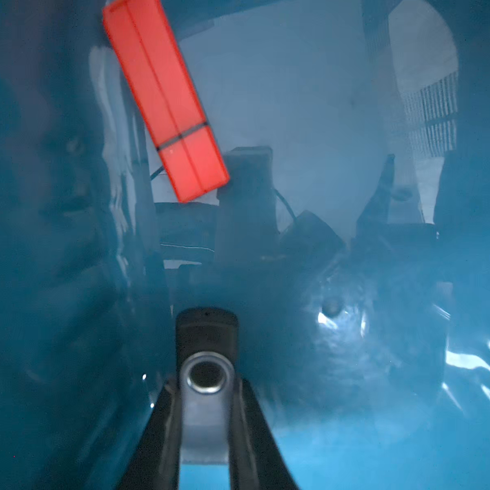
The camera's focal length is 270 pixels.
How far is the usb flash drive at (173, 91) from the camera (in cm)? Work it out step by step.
True size ≈ 1.6 cm
Opposite edges: (138, 106), (193, 84)
Apparent size = √((193 − 138)² + (106 − 84)²) = 59 px
Distance from the camera = focal length × true size ÷ apparent size = 270 × 1.6 ÷ 59 = 7.3 cm
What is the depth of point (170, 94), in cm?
7.4
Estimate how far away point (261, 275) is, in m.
0.089
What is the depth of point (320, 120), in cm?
7.6
